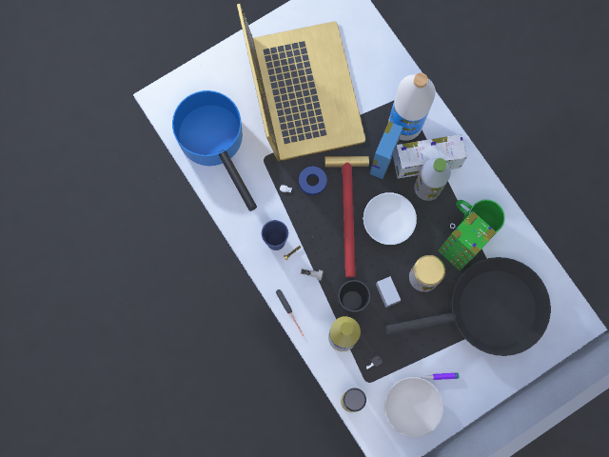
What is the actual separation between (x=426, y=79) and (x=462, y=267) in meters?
0.474

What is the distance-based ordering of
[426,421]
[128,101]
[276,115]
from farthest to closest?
[128,101] > [276,115] > [426,421]

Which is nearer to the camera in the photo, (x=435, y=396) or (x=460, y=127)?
(x=435, y=396)

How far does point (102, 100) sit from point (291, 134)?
99.5cm

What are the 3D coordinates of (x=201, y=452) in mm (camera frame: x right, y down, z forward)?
(-319, 692, 2809)

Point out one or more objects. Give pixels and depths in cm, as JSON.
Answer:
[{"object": "bowl", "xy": [389, 218], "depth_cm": 228.1}, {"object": "hammer", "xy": [348, 204], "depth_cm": 226.6}]

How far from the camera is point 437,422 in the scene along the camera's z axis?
2.154 metres

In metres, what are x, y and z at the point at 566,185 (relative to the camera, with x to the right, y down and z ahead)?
(0.863, -0.143, 2.994)

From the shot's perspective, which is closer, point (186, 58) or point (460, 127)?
point (460, 127)

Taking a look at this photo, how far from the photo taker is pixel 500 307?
7.333 feet

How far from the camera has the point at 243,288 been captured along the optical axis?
291.7cm

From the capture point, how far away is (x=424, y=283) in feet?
7.023

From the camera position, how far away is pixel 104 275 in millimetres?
2924

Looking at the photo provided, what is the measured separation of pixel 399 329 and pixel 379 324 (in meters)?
0.083

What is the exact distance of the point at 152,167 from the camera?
3.001 m

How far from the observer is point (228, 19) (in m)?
3.113

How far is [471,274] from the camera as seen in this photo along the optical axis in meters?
2.234

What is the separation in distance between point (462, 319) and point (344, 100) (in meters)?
0.630
